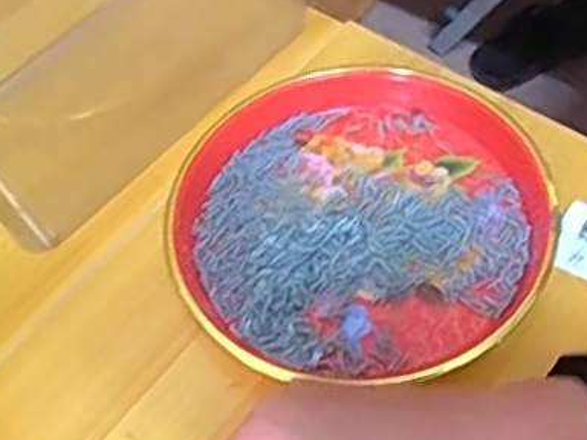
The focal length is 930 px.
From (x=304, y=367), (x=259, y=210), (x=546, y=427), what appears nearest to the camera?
(x=546, y=427)

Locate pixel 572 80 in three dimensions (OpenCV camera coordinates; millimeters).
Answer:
(372, -187, 1214)

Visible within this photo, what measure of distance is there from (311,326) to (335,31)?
0.22 m

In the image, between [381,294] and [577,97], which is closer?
[381,294]

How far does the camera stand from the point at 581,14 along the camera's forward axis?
1.15 metres

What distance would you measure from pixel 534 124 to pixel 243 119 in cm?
18.3

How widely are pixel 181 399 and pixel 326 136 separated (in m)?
0.19

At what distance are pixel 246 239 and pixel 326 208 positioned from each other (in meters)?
0.05

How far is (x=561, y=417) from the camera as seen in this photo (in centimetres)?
34.3

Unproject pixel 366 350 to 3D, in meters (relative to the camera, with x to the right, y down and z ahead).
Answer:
(0.040, 0.072, 0.504)

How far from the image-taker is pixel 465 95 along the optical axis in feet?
1.88

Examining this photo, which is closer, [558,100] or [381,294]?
[381,294]

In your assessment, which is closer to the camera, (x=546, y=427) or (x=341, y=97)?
(x=546, y=427)

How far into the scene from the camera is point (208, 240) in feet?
1.80

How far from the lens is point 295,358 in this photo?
0.49 metres

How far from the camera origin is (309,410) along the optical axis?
1.164ft

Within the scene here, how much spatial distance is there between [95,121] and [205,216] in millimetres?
111

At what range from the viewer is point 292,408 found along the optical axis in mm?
355

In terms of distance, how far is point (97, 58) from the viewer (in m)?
0.61

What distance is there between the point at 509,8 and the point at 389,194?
28.43 inches

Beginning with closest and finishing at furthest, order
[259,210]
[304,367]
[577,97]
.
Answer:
[304,367]
[259,210]
[577,97]

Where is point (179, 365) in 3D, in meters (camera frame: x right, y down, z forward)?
(-0.062, 0.080, 0.510)

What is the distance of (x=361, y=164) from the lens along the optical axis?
0.57 metres
